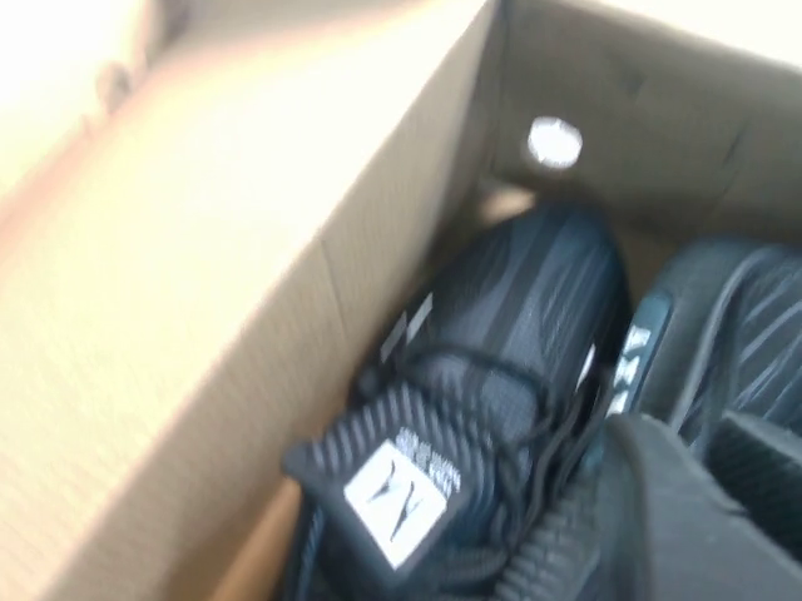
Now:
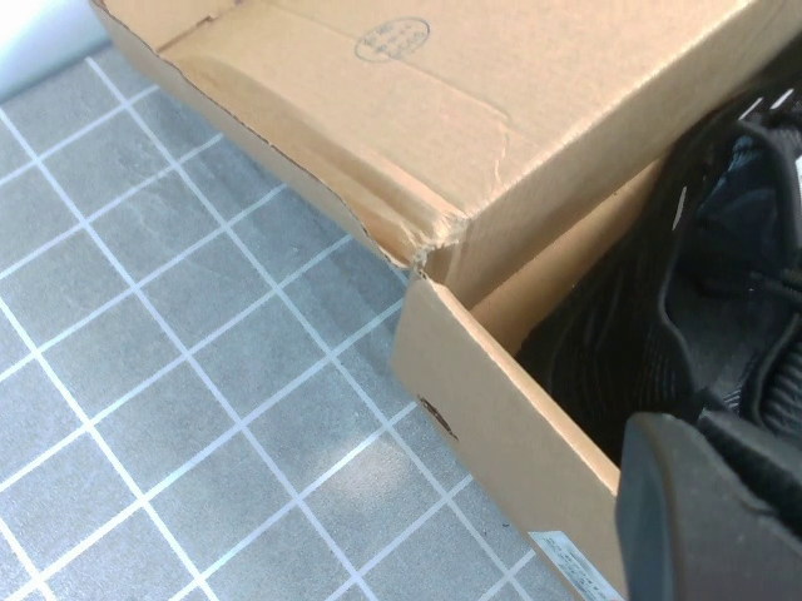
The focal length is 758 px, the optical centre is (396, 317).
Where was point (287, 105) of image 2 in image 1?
out of view
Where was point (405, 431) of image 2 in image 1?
out of view
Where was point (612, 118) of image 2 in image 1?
[98, 505]
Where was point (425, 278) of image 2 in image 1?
out of view
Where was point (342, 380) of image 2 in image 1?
out of view
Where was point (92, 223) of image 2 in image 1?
out of view
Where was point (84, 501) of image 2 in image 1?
out of view
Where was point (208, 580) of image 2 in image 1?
out of view
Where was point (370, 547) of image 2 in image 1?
out of view
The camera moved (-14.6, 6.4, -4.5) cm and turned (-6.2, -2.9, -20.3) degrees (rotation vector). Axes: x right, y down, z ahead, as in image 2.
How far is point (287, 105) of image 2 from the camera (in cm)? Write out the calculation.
In image 1: out of view, so can't triangulate
Depth by eye: about 28.0 cm
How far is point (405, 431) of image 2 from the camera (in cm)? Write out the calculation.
In image 1: out of view, so can't triangulate
Depth by eye: about 33.6 cm
